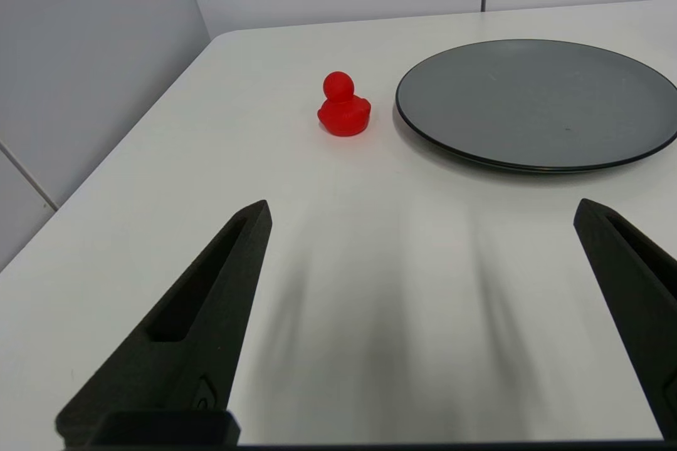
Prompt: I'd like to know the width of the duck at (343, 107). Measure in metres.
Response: roughly 0.039 metres

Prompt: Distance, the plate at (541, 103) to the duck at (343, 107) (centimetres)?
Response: roughly 17.0 centimetres

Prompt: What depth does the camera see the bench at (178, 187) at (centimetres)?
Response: roughly 30.8 centimetres

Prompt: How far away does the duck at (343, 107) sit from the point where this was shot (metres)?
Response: roughly 0.334 metres

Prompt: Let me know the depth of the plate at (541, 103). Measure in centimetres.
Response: roughly 34.8 centimetres

